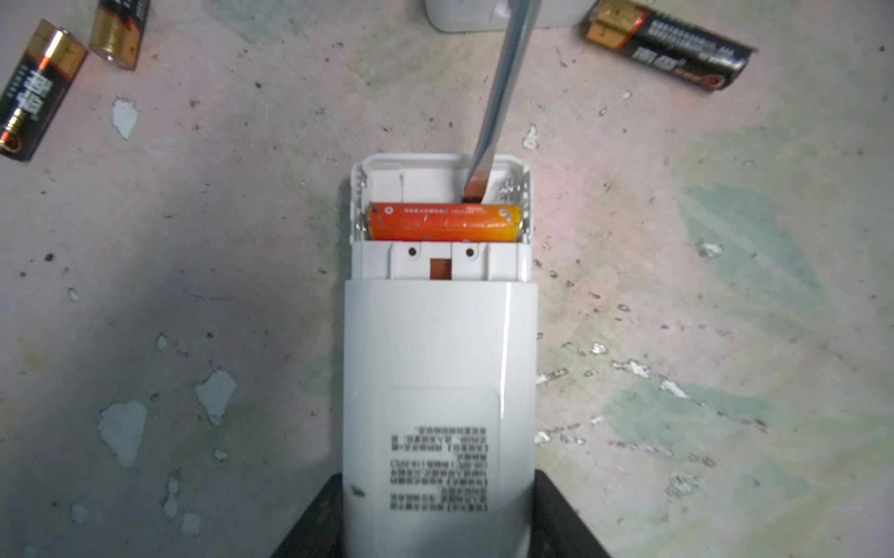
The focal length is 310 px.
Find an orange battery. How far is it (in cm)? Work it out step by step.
Location: (398, 222)
Opposite edges: (368, 221), (521, 223)
Size in pixels = √((521 - 368)² + (223 - 221)²) = 153 px
True size ≈ 4.3 cm
Distance from the camera = focal length × true size / size in pixels = 310 × 4.3 / 153 = 8.7 cm
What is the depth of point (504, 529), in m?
0.081
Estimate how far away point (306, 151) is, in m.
0.104
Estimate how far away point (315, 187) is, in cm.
10.4
